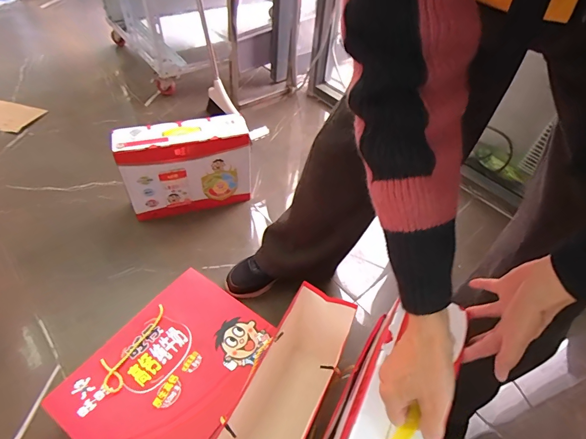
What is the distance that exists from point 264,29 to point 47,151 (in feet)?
2.917

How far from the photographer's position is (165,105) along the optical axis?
4.658ft

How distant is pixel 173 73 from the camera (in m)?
1.364

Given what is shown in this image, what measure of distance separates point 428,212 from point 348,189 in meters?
0.372

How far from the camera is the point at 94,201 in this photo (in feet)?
3.493

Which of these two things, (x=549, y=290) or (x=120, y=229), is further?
(x=120, y=229)

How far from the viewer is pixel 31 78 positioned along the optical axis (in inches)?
57.28

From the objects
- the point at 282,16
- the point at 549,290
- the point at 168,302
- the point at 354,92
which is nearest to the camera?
the point at 354,92

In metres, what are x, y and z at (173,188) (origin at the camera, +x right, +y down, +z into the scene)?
(-0.318, -0.083, 0.978)

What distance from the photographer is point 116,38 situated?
5.502ft

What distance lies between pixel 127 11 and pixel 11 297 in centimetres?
112.5

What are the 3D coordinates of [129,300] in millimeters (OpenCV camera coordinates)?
(-389, 193, 874)

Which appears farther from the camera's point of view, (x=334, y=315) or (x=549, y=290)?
(x=334, y=315)

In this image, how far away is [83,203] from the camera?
1.058m

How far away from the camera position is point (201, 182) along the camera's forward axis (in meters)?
0.995

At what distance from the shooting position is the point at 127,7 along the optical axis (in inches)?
54.76

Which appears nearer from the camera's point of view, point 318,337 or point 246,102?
point 318,337

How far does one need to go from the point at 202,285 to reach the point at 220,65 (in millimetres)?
1067

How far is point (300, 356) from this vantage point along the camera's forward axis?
0.774 meters

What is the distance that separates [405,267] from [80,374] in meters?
0.722

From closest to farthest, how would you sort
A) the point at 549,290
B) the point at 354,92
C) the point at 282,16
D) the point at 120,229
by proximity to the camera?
the point at 354,92
the point at 549,290
the point at 120,229
the point at 282,16

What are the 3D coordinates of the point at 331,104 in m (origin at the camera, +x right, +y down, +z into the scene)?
(0.160, -0.481, 1.530)

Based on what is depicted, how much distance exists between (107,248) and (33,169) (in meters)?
0.435
